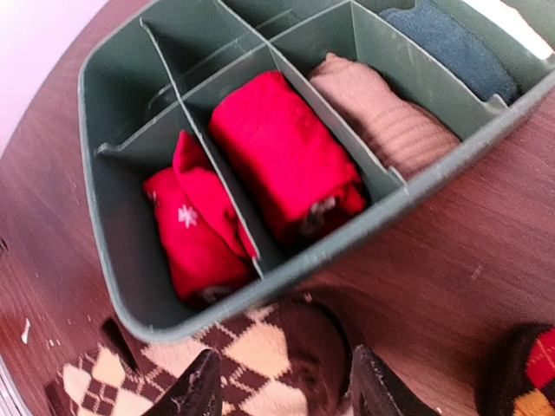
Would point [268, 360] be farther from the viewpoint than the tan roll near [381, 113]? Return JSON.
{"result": true}
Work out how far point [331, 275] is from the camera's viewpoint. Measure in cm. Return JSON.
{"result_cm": 17}
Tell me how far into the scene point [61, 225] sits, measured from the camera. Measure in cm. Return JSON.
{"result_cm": 25}
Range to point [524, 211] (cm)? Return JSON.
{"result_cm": 15}
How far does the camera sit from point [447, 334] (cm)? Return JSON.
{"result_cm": 14}
